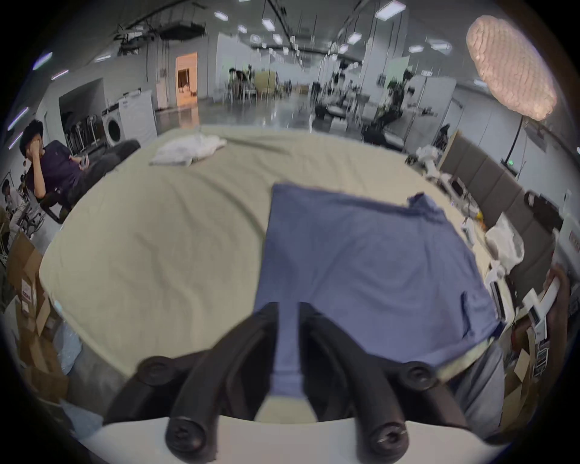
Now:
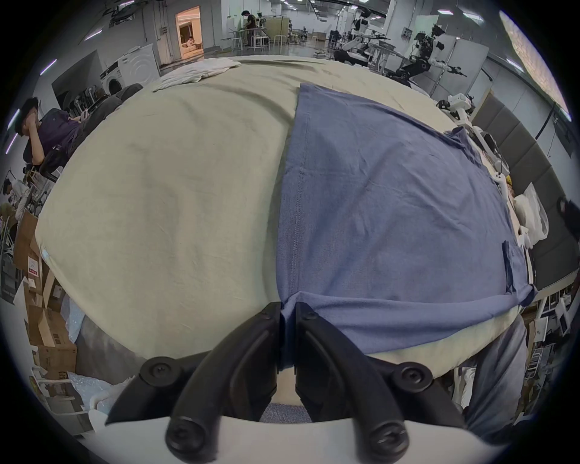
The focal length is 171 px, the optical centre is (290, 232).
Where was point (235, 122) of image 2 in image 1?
[219, 235]
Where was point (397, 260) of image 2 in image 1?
hidden
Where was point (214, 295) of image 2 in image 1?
hidden
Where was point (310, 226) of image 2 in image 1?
hidden
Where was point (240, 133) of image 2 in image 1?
[224, 248]
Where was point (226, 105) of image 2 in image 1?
[213, 211]
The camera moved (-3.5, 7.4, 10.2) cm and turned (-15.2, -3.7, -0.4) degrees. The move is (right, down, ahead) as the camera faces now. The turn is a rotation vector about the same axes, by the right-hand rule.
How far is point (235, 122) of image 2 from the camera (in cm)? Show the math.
Same point in image 1: (219, 235)
Lens distortion: too large to triangulate
Depth ≈ 19.2 cm
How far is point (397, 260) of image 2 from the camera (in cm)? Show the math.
Same point in image 1: hidden, so can't triangulate
Depth ≈ 16.8 cm
